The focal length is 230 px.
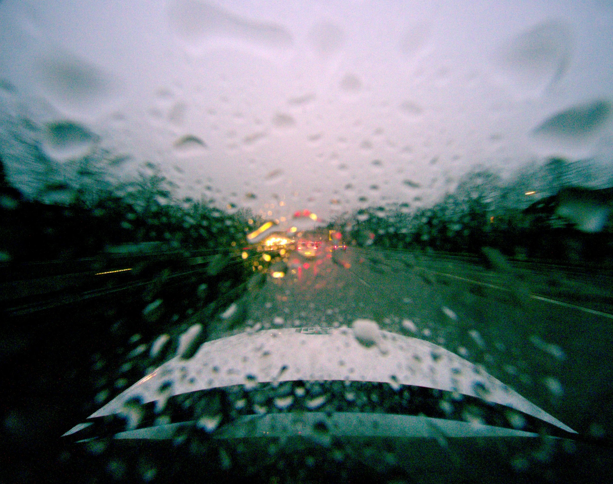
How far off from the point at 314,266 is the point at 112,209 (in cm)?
2169

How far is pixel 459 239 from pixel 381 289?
28680 millimetres

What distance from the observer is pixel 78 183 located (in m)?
23.3

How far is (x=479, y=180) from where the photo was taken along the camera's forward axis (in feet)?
94.6

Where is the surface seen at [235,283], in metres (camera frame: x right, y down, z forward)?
(-2.53, 1.44, 7.72)

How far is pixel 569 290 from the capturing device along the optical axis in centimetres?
681

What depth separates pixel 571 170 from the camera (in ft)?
64.7

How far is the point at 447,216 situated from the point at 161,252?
38769 mm

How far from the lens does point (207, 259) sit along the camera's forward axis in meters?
7.87

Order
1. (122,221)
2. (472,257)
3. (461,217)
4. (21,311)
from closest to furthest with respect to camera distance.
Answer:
(21,311) < (472,257) < (122,221) < (461,217)

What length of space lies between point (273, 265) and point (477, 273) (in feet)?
33.4

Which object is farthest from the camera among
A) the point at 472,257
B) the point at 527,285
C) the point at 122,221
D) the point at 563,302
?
the point at 122,221

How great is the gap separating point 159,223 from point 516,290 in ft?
121

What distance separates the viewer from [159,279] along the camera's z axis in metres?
4.79

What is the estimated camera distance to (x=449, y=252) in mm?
25842

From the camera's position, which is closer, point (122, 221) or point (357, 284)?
point (357, 284)

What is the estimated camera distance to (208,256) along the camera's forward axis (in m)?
7.98

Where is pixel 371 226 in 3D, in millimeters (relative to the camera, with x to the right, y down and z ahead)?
(16474, -3782, 62123)

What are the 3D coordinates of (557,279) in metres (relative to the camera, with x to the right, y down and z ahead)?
(8.98, 1.40, 8.35)

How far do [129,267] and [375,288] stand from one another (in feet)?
20.6

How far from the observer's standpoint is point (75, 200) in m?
23.4

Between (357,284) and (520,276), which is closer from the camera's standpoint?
(357,284)

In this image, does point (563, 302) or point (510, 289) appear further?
point (510, 289)
